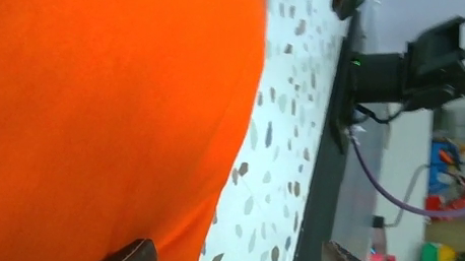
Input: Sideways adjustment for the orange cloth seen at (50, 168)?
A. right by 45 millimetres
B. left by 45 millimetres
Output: B
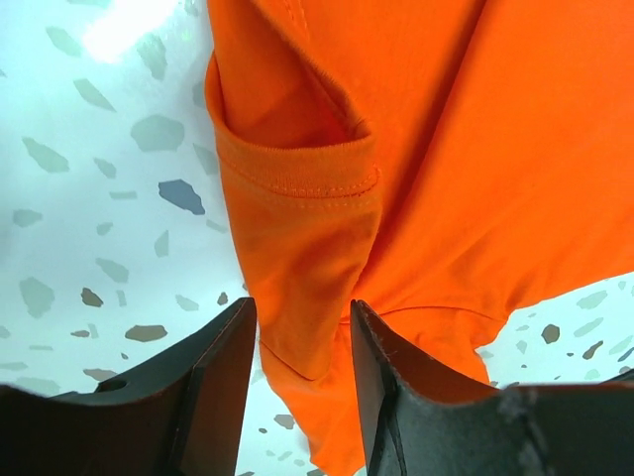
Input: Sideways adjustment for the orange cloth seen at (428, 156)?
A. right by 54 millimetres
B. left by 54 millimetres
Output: A
